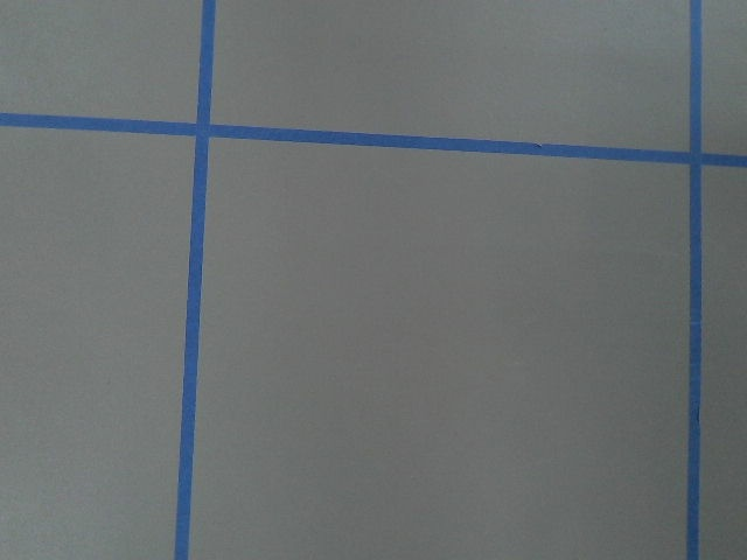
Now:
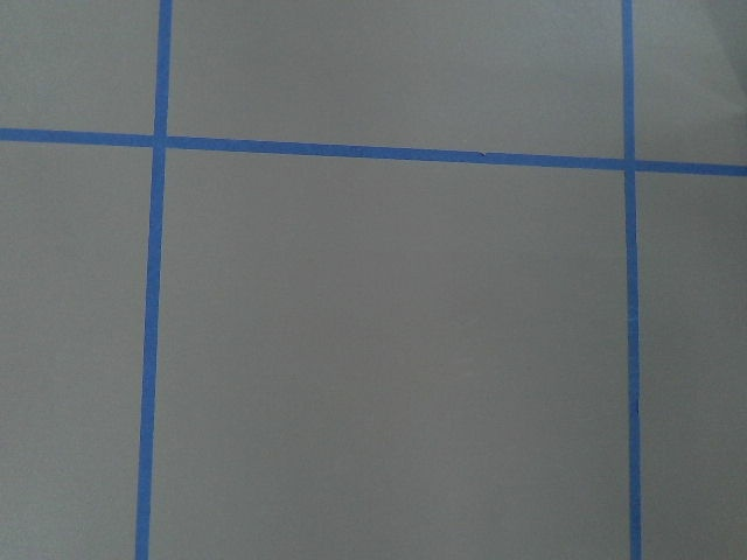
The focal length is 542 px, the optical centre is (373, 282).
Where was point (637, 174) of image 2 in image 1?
[704, 168]
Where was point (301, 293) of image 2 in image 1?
[347, 290]
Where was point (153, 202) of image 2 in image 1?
[195, 193]
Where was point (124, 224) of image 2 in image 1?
[166, 216]
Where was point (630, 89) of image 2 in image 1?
[698, 77]
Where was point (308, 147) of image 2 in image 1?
[356, 137]
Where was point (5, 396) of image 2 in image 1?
[45, 390]
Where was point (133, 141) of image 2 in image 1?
[176, 130]
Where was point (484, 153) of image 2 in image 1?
[541, 144]
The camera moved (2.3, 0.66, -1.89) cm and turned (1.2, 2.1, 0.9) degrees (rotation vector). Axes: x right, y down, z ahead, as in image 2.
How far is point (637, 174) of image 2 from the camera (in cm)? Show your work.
Match in image 1: (704, 168)
Lens distortion: small
Corrected for the turn = (704, 168) rotated by (-1.2, -2.1, -0.9) degrees = (674, 177)
Parallax in x = 674 - 637 = 37 px
Pixels from centre = 674 - 373 = 301 px
Depth = (focal length × move right - pixels from centre × move ahead) / parallax = (542 × 2.3 - 301 × (-1.89)) / 37 = (1246.6 - (-568.89)) / 37 = 1815.49 / 37 = 49.1 cm
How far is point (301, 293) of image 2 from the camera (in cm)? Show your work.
Match in image 1: (347, 290)
Lens distortion: small
Corrected for the turn = (347, 290) rotated by (-1.2, -2.1, -0.9) degrees = (327, 302)
Parallax in x = 327 - 301 = 26 px
Pixels from centre = 327 - 373 = -46 px
Depth = (focal length × move right - pixels from centre × move ahead) / parallax = (542 × 2.3 - (-46) × (-1.89)) / 26 = (1246.6 - 86.94) / 26 = 1159.66 / 26 = 44.6 cm
